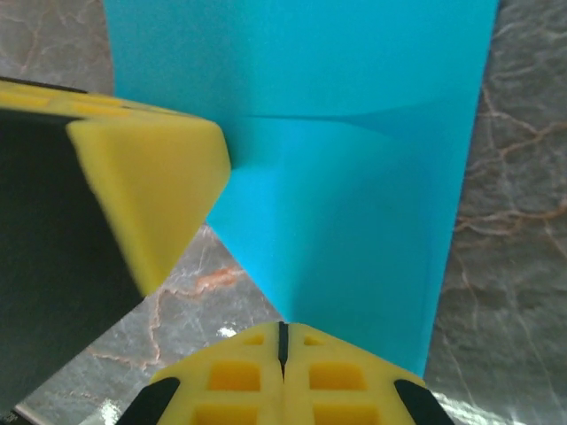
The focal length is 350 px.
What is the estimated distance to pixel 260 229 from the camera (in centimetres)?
9.4

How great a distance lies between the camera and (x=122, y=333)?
0.16m

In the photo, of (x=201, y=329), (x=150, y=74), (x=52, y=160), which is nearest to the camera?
(x=52, y=160)

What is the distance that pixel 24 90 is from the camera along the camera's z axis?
7.1 cm

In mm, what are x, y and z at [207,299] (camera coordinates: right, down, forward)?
(-27, 31, 118)

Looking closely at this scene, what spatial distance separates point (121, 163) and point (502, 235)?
0.232 feet

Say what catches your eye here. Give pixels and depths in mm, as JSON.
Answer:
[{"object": "folded sheet", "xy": [354, 177], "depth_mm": 75}]

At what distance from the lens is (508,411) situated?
0.08 meters

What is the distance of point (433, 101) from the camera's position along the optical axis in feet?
0.21

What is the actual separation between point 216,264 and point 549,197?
86 mm

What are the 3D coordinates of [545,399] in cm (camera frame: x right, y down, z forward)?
(5.6, 4.1, 7.4)

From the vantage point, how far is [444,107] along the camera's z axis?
0.206 ft

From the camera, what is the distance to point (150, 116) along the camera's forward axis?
0.230 feet

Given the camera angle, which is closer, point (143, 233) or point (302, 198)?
point (143, 233)

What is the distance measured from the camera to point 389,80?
2.57 inches

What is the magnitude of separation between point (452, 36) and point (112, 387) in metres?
0.22

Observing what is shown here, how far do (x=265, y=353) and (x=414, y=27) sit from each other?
0.07 m

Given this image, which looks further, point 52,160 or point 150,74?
point 150,74
